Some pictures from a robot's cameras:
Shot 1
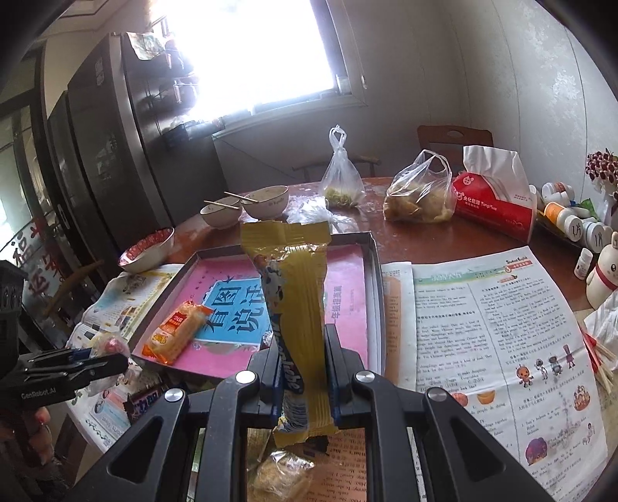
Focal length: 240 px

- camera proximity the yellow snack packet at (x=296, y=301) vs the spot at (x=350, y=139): the yellow snack packet at (x=296, y=301)
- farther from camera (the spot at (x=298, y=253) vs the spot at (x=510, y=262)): the spot at (x=510, y=262)
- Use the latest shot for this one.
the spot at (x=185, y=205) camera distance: 102.5cm
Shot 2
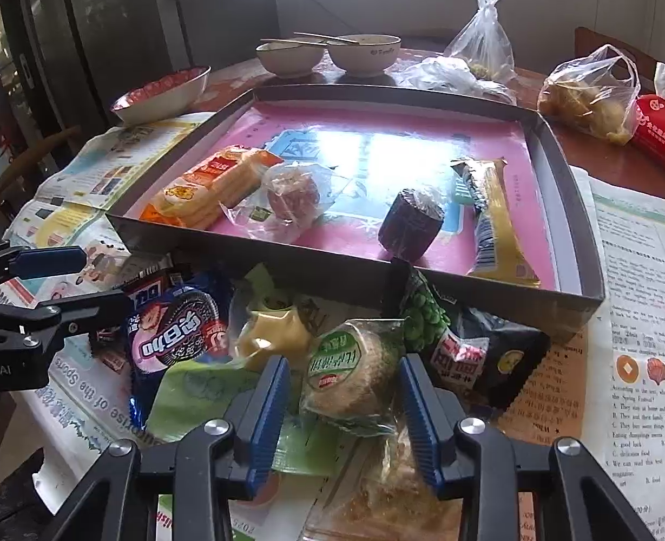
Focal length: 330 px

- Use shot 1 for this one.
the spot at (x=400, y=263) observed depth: 30.8cm
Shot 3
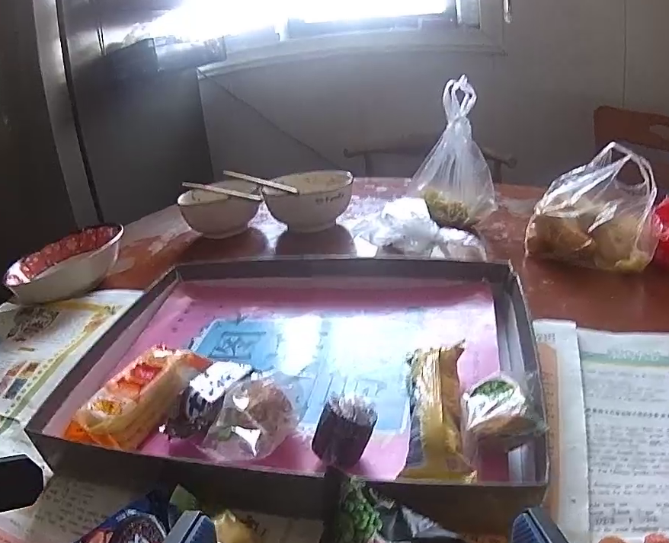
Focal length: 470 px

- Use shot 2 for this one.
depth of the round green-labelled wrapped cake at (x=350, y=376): 10.7cm
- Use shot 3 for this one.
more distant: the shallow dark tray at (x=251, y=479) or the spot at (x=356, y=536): the shallow dark tray at (x=251, y=479)
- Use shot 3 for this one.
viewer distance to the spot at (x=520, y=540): 9.5cm
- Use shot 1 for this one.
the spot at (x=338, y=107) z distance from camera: 103.7cm
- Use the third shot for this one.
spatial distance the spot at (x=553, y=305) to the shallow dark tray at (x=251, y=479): 29.8cm
